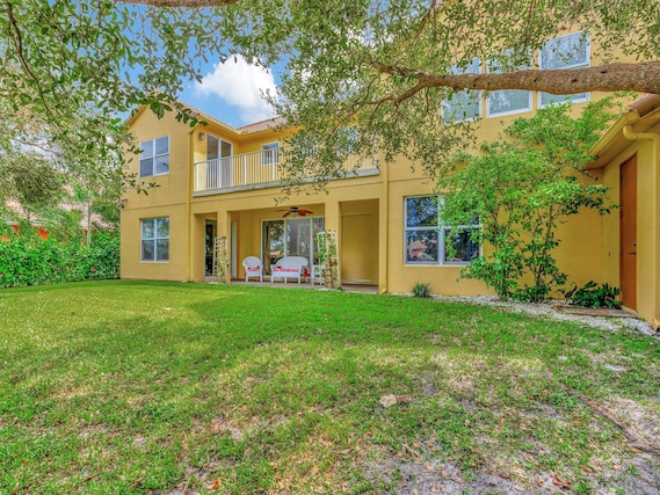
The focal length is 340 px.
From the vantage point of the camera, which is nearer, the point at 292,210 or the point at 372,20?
the point at 372,20

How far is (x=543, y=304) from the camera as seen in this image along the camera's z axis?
7.37m

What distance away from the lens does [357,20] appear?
4.66 meters

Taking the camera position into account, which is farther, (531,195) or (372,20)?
(531,195)

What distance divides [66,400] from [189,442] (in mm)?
1534

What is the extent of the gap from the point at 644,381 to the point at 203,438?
4020mm

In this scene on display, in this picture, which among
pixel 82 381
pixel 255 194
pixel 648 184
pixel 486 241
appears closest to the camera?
pixel 82 381

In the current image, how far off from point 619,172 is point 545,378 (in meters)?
5.63

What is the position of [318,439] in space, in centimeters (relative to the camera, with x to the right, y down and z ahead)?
(-9, 136, 239)

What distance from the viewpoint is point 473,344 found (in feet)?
14.7

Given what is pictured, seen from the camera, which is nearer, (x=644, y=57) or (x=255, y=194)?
(x=644, y=57)

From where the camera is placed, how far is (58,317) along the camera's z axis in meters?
6.31

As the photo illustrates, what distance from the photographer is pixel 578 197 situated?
6.73m

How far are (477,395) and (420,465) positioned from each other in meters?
1.14

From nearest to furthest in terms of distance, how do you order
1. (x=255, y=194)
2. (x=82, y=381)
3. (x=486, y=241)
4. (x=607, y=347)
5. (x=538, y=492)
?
(x=538, y=492)
(x=82, y=381)
(x=607, y=347)
(x=486, y=241)
(x=255, y=194)

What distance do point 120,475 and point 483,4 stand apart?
7434 millimetres

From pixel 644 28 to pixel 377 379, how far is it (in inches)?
289

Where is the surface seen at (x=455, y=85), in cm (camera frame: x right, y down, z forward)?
(163, -213, 450)

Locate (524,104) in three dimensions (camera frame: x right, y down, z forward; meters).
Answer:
(4.68, -3.44, 8.35)

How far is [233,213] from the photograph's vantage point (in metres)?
15.1

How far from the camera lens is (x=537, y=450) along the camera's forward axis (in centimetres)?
231

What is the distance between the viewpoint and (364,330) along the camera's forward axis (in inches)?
204

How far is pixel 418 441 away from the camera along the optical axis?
2.40m
